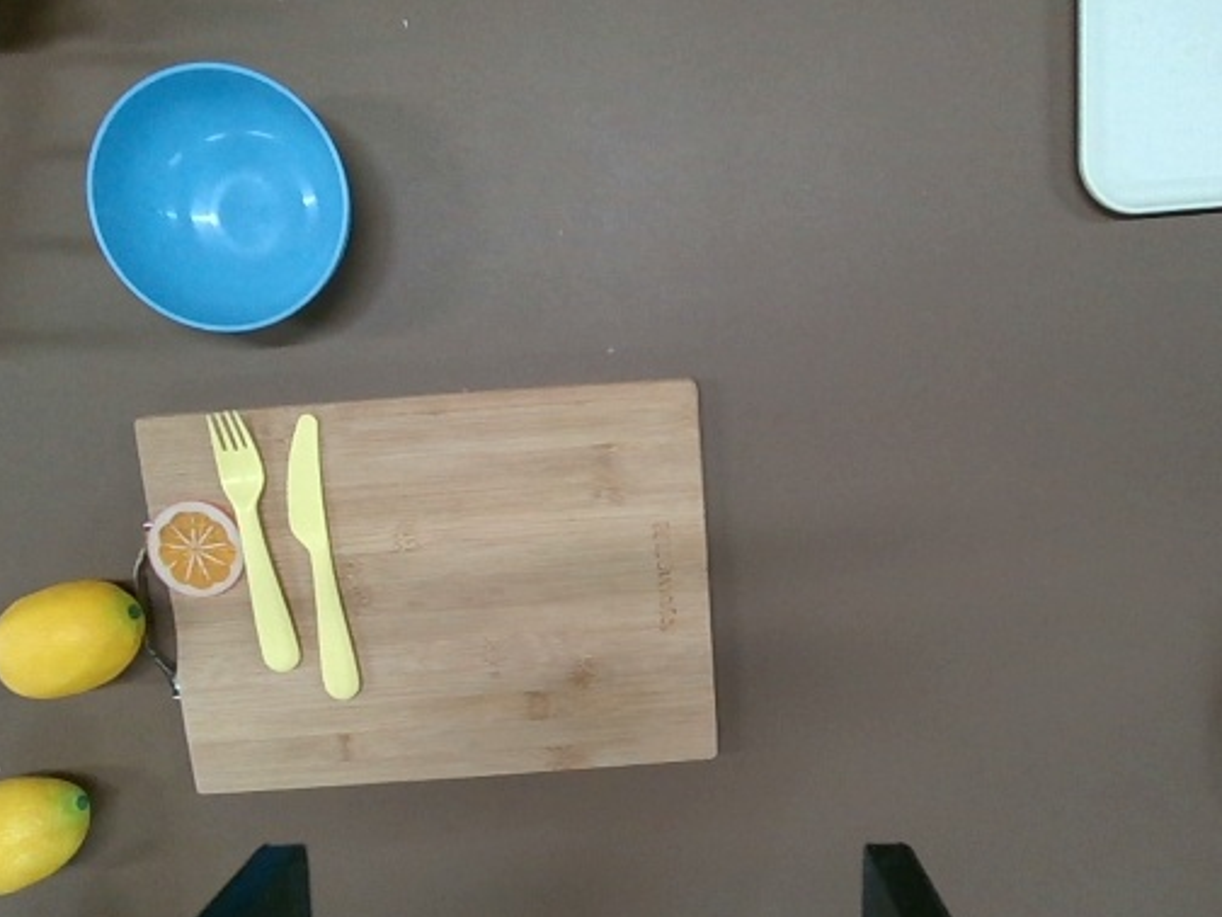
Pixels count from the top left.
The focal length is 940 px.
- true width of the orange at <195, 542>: 5.5cm
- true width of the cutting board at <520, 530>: 32.3cm
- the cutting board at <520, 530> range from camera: 56.1cm
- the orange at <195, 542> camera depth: 55.4cm
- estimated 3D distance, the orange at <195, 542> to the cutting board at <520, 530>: 19.2cm
